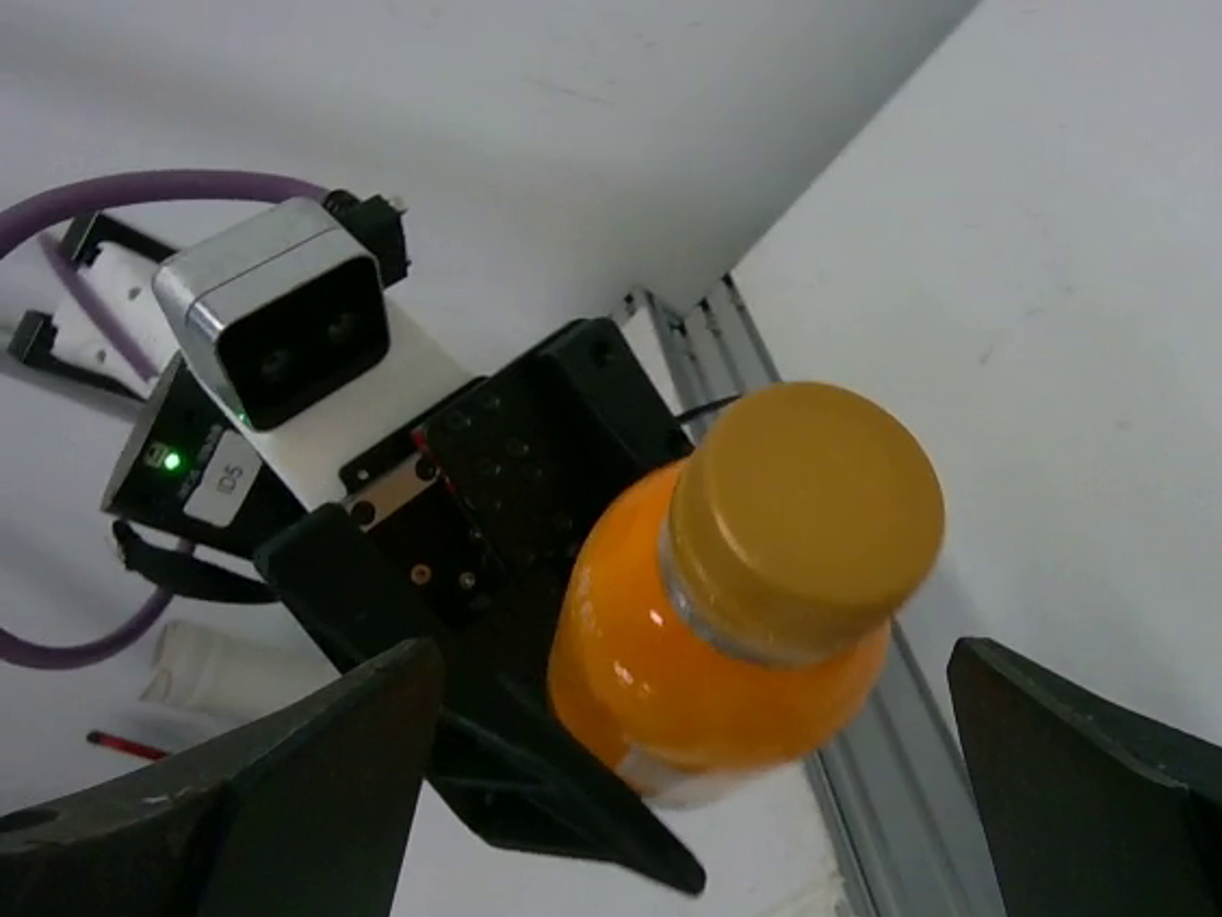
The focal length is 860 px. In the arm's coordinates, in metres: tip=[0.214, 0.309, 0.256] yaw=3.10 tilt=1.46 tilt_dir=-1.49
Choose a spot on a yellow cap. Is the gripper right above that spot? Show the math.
Yellow cap: at (807, 510)
Spot straight below the gripper: (692, 659)
Gap right in the image ≈ 0.038 m
Gap up in the image ≈ 0.007 m
Image right, in the arm's axes = (cos(yaw), sin(yaw)) = (cos(3.10), sin(3.10)) = (-0.999, 0.042)
Image up, in the arm's axes = (-sin(yaw), cos(yaw)) = (-0.042, -0.999)
Move = gap right · image right + gap up · image up = 0.038 · (-0.999, 0.042) + 0.007 · (-0.042, -0.999) = (-0.038, -0.005) m
New position = tip + move = (0.214, 0.309) + (-0.038, -0.005) = (0.176, 0.304) m
Distance to move = √((-0.038)² + (-0.005)²) = 0.038 m
Lined up (within 0.02 m)? 0.038 ≥ 0.02, so no
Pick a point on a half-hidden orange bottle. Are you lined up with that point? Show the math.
Half-hidden orange bottle: at (739, 586)
Spot straight below the gripper: (692, 659)
Gap right in the image ≈ 0.028 m
Gap up in the image ≈ -0.003 m
Image right, in the arm's axes = (cos(yaw), sin(yaw)) = (cos(3.10), sin(3.10)) = (-0.999, 0.042)
Image up, in the arm's axes = (-sin(yaw), cos(yaw)) = (-0.042, -0.999)
Move = gap right · image right + gap up · image up = 0.028 · (-0.999, 0.042) + (-0.003) · (-0.042, -0.999) = (-0.028, 0.004) m
New position = tip + move = (0.214, 0.309) + (-0.028, 0.004) = (0.186, 0.313) m
Distance to move = √((-0.028)² + 0.004²) = 0.028 m
Lined up (within 0.02 m)? 0.028 ≥ 0.02, so no
